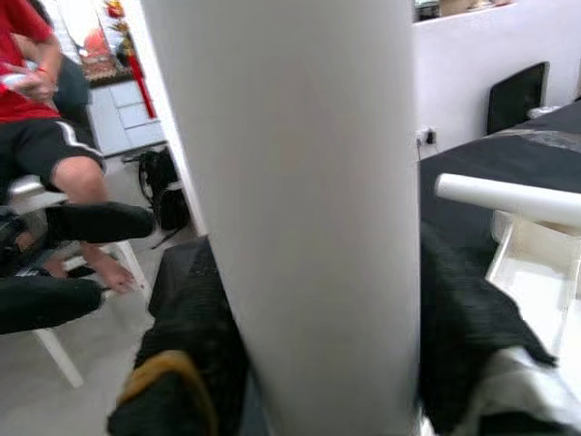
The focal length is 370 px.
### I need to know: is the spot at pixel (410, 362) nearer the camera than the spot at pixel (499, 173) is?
Yes.

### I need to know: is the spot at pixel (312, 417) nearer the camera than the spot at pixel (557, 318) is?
Yes.

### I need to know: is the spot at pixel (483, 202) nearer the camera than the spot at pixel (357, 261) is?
No.

